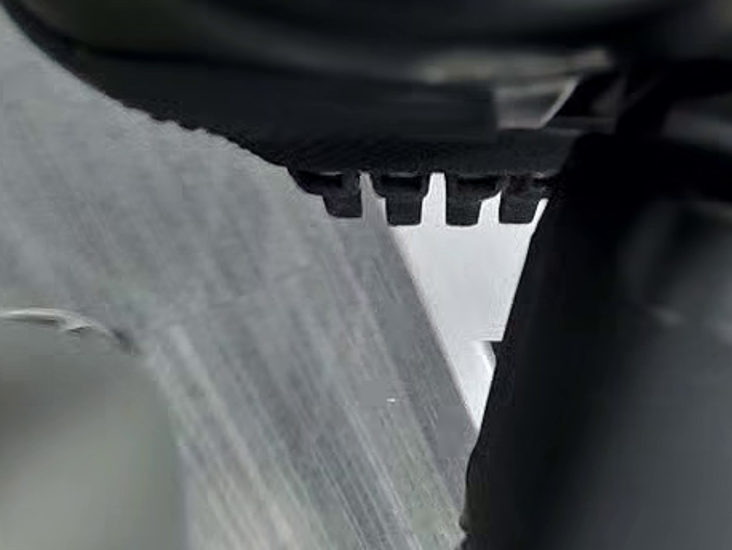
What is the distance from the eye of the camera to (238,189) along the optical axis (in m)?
0.642

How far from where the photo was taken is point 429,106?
2.09 inches

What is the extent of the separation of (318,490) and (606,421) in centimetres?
68.0

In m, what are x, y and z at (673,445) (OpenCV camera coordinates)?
(0.027, 0.015, 0.038)

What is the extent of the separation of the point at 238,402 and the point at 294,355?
0.089 m

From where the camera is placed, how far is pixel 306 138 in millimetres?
67

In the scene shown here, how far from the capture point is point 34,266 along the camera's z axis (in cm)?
54.7

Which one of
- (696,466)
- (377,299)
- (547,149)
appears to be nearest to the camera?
(696,466)

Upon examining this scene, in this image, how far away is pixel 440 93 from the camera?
5.1cm

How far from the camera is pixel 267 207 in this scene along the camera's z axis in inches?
25.83

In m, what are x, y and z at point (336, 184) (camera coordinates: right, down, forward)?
(-0.007, -0.021, 0.117)

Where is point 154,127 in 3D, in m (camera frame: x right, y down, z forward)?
(-0.243, -0.171, 0.608)

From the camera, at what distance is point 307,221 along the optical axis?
679 mm

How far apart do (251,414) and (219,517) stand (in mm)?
125

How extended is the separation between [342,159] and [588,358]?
5.1cm

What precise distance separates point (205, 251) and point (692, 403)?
2.043ft

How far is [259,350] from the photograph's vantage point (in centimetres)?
63.5

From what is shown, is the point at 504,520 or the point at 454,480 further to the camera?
the point at 454,480

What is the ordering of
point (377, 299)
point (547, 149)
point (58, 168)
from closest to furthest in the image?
point (547, 149)
point (58, 168)
point (377, 299)

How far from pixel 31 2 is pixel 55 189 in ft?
1.909

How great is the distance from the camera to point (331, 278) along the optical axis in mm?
687

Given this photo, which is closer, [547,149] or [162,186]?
[547,149]

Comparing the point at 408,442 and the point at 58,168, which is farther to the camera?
the point at 408,442
